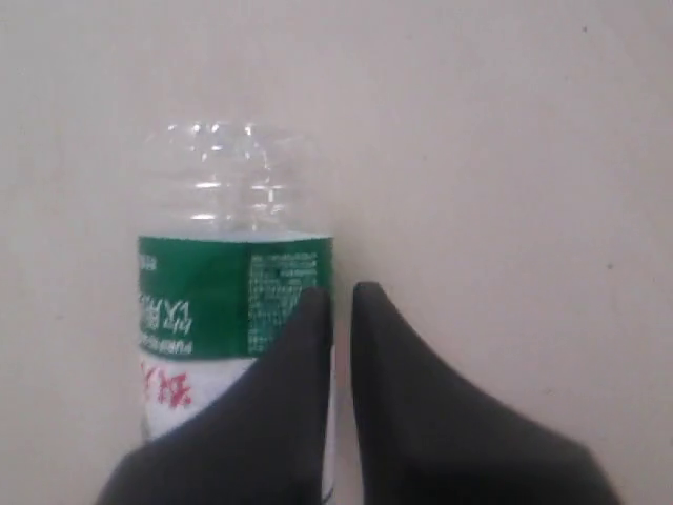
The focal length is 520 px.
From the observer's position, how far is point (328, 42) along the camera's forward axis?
19.5 centimetres

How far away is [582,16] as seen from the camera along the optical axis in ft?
0.569

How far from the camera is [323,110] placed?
0.197 meters

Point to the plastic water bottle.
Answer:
(227, 285)

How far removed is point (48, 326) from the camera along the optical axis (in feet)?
0.776

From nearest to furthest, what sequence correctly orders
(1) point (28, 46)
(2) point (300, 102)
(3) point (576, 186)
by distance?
(3) point (576, 186) → (2) point (300, 102) → (1) point (28, 46)

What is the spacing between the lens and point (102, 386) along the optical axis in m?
0.231

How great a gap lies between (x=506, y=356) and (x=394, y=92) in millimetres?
102

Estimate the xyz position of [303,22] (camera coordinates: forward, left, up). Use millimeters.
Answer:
(198, 12, 78)

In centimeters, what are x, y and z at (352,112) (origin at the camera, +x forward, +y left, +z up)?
(19.3, -0.7, 4.4)

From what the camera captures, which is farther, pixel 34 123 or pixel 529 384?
pixel 34 123

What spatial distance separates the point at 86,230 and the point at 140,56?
0.079 meters

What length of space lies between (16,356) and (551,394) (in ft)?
0.756

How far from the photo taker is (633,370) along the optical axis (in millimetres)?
175

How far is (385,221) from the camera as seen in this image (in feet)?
0.627

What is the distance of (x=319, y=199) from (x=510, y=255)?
0.072m

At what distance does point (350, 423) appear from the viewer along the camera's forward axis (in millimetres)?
197

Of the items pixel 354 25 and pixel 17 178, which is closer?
pixel 354 25
